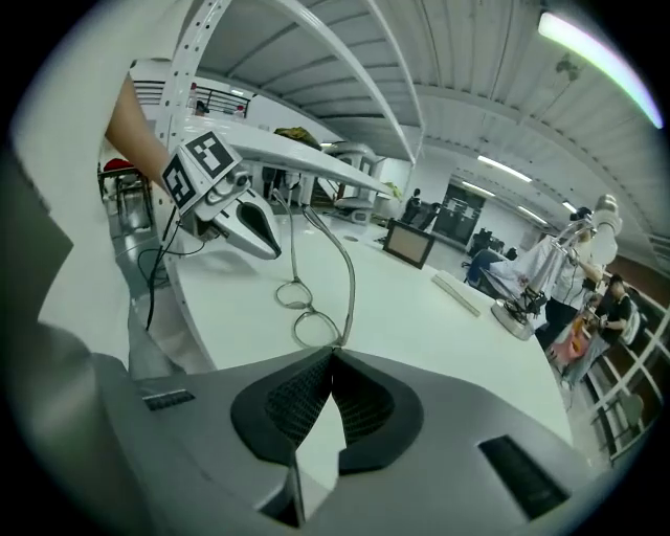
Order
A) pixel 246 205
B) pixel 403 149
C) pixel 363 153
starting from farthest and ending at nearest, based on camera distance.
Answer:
pixel 403 149
pixel 363 153
pixel 246 205

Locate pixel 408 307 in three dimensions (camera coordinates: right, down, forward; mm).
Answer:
(137, 74, 274)

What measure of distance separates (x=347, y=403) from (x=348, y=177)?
736 mm

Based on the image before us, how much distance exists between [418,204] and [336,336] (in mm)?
3370

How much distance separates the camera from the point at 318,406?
8.3cm

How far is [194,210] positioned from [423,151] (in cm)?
561.2

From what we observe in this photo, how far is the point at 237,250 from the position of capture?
317 millimetres

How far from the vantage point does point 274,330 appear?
6.84 inches

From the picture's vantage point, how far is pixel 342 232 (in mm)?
622

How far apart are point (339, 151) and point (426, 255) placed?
38.23 inches

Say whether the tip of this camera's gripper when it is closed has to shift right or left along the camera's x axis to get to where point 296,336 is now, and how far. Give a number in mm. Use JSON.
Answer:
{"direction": "left", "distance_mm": 38}

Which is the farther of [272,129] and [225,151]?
[272,129]

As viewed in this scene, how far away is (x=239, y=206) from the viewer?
0.632 feet

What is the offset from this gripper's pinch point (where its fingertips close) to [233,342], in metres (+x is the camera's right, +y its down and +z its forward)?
(-0.102, 0.028, 0.037)

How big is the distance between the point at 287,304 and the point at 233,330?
79mm

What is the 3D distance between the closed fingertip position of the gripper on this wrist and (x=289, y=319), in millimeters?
103

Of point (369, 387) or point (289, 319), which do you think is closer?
point (369, 387)

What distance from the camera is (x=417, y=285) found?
36.5 centimetres

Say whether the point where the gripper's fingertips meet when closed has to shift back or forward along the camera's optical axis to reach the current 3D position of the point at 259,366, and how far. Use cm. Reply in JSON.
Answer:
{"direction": "back", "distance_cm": 3.9}

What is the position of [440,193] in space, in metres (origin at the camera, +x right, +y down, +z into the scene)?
(3.108, -2.218, 3.938)

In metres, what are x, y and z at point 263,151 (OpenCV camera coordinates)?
(-0.171, -0.277, 0.306)

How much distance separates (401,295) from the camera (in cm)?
30.7

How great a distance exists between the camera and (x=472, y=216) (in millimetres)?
3865

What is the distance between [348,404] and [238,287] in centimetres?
21.9

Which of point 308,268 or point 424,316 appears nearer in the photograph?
point 424,316

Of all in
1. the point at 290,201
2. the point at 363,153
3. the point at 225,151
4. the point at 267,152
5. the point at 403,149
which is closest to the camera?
the point at 225,151

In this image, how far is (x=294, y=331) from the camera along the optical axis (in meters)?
0.18
